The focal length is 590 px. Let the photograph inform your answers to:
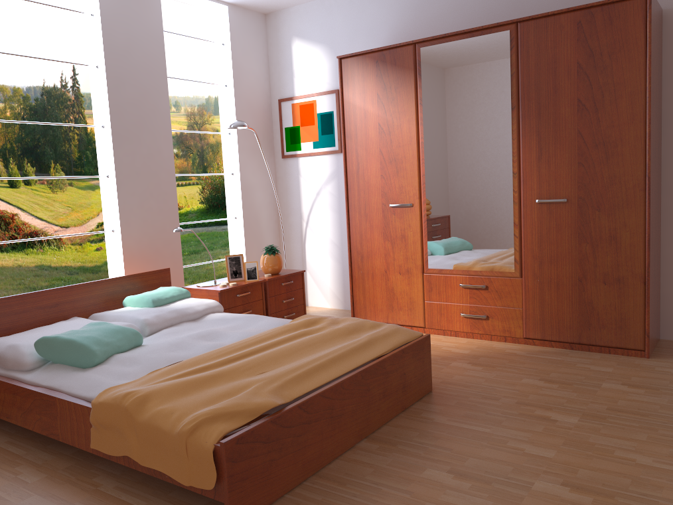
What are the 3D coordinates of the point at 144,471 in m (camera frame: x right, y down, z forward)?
(-0.68, 0.77, 2.07)

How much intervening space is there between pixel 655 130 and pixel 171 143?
3.20 metres

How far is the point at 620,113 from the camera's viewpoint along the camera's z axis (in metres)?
3.25

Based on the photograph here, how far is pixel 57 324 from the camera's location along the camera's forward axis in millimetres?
3207

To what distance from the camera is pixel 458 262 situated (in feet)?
12.8

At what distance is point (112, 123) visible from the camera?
3962mm

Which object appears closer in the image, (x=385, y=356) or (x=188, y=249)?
(x=385, y=356)

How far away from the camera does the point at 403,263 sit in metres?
4.16

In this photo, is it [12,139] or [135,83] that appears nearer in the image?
[135,83]

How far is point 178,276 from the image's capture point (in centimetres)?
444

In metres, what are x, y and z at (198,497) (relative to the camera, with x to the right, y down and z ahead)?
(-0.49, 0.86, 2.07)

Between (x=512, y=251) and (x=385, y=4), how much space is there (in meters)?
2.18

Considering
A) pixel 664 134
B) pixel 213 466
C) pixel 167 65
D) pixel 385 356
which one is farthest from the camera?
pixel 167 65

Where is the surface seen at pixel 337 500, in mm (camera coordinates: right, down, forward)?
(3, 843, 2004)

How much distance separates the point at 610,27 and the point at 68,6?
4961 millimetres

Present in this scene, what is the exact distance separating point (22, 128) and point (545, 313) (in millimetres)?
4865

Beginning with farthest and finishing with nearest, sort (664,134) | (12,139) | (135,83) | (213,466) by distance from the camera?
(12,139)
(135,83)
(664,134)
(213,466)

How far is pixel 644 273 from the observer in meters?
3.29

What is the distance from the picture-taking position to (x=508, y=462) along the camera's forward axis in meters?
2.20

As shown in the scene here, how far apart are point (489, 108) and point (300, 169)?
1972 millimetres

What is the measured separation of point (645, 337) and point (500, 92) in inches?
65.5

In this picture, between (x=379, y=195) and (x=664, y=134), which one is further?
(x=379, y=195)

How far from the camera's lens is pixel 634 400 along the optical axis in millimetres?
2731
